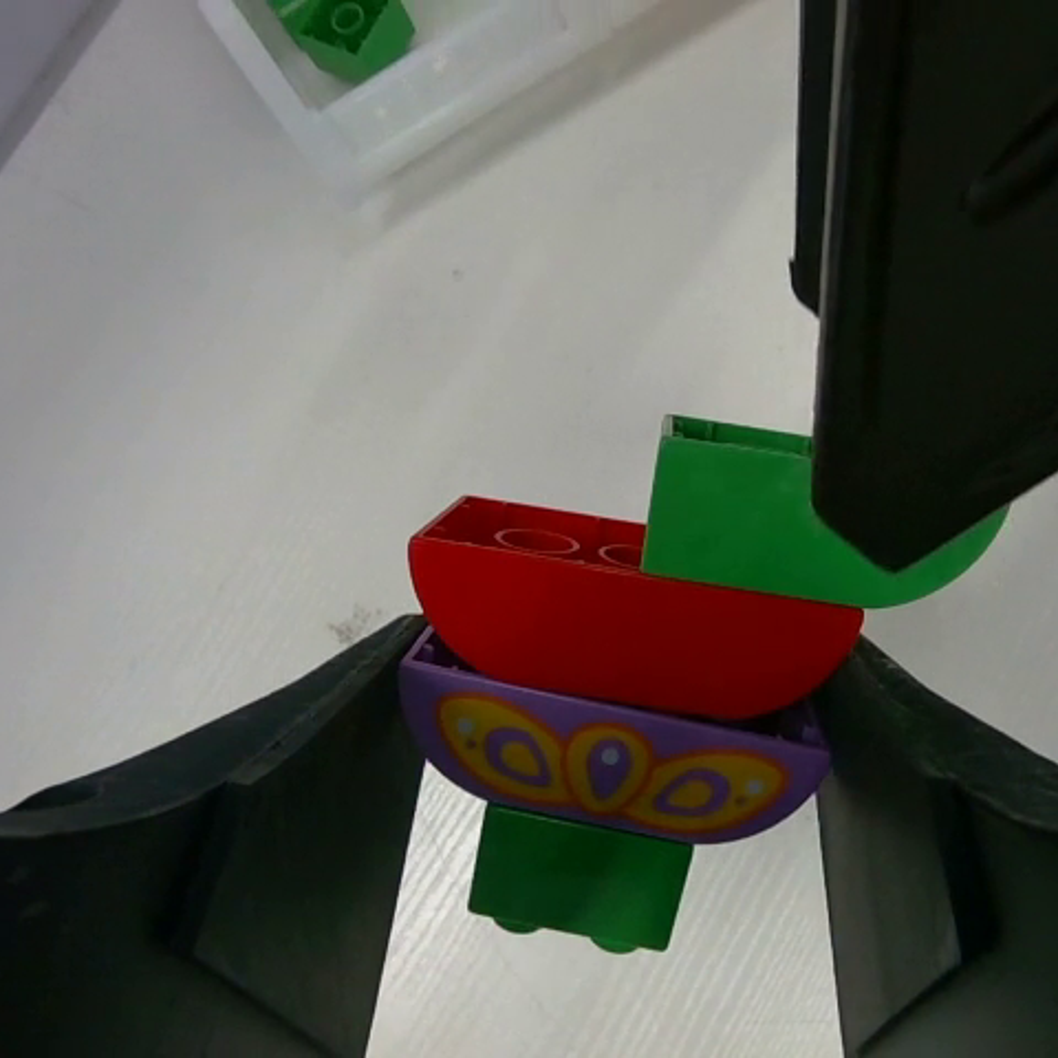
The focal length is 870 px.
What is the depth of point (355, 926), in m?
0.109
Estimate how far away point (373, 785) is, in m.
0.116
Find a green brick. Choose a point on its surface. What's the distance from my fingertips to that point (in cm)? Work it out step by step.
Where the fingertips would meet: at (611, 640), depth ~ 14.9 cm
Green brick: at (580, 880), depth ~ 12.7 cm
Ahead = object depth - fingertip depth = 12.7 - 14.9 = -2.2 cm
Right of the fingertips ~ -0.4 cm
Down from the fingertips ~ 3.3 cm
Total distance = sqrt(ahead**2 + right**2 + down**2) = sqrt((-2.2)**2 + (-0.4)**2 + 3.3**2) = 4.0 cm
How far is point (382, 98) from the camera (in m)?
0.301
